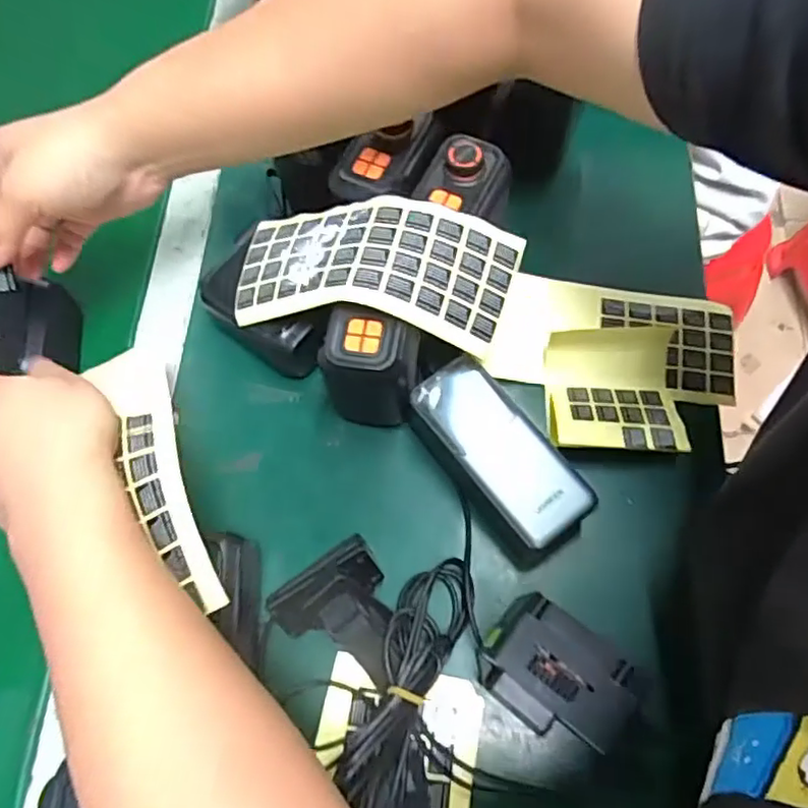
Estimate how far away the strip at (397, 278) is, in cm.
40.5
